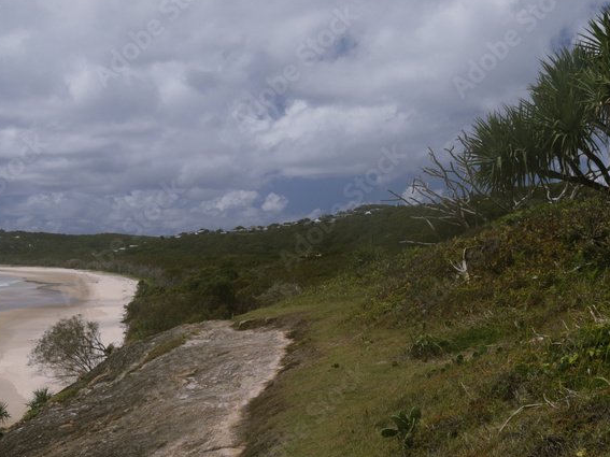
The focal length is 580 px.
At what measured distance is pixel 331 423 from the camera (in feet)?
21.7

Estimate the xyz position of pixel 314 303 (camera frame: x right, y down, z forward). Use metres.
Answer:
(0.22, 2.29, 17.64)

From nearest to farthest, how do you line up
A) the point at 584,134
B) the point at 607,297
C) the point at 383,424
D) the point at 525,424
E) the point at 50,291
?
the point at 525,424 → the point at 383,424 → the point at 607,297 → the point at 584,134 → the point at 50,291

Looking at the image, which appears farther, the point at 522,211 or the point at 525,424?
the point at 522,211

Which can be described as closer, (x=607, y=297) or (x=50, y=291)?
(x=607, y=297)

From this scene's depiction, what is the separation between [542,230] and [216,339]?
7811 mm

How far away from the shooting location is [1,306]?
158ft

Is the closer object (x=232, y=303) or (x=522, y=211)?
(x=522, y=211)

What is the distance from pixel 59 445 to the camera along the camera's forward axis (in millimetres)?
9335

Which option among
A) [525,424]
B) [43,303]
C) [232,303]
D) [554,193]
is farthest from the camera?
[43,303]

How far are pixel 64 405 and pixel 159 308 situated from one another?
1275 cm

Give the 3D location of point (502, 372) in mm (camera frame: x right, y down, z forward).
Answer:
(1794, 1344, 5668)

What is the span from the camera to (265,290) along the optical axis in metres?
25.9

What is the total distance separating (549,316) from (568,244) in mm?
2315

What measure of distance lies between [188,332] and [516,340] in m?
10.5

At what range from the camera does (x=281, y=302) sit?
20.2 meters

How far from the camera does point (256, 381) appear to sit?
987cm

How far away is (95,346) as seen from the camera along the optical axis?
24356mm

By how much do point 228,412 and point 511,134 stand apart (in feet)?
27.0

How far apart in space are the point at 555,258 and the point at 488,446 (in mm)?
5160

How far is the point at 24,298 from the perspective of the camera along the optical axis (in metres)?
55.7

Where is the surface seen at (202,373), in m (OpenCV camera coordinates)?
(-2.01, 2.84, 11.07)

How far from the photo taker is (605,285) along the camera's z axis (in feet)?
25.1
